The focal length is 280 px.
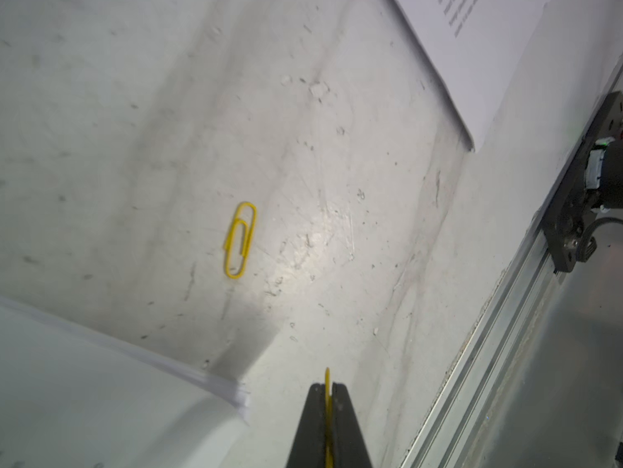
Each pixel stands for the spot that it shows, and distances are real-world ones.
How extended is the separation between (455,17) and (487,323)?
197 millimetres

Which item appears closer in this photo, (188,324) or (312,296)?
(188,324)

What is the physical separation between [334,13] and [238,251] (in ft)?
0.342

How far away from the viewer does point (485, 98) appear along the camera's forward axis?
0.181m

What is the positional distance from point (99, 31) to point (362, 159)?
0.103 metres

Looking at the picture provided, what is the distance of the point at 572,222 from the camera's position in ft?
0.814

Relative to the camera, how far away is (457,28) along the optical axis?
161 mm

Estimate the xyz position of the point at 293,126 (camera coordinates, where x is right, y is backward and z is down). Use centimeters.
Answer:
(-0.7, -11.8, -4.2)

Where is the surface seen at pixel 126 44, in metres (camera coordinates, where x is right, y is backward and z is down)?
(-0.056, -0.089, -0.054)

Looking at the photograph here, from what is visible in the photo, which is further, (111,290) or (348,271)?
(348,271)

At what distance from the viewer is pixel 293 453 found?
2.58 inches

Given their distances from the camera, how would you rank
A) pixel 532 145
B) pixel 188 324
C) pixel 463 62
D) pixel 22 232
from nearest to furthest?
pixel 22 232, pixel 188 324, pixel 463 62, pixel 532 145

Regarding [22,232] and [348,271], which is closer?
[22,232]

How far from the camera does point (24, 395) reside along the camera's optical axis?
0.084 metres

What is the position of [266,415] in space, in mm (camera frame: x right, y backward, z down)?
(-19, -122, 75)

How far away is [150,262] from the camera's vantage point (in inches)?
3.80

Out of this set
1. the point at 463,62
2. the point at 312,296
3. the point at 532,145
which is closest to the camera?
the point at 312,296

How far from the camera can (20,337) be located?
82 mm

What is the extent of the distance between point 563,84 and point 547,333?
0.220 metres

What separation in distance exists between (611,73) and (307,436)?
1.485ft

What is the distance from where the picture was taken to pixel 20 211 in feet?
0.265

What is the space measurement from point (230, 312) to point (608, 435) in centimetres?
66.4

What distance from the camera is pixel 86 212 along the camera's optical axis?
8.7 centimetres
